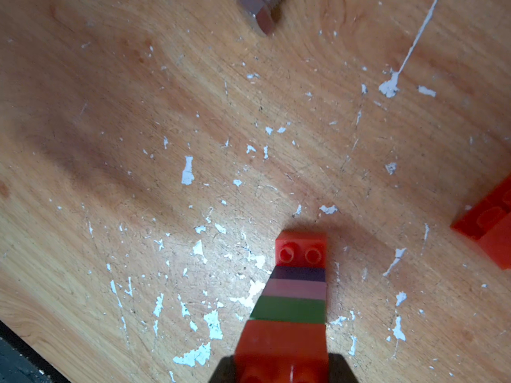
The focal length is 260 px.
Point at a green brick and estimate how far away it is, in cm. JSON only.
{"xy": [281, 309], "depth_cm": 11.2}
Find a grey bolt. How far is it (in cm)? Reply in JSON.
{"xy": [260, 10], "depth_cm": 14.3}
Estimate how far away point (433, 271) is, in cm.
16.8
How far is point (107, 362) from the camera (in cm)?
23.3
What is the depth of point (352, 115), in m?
0.16
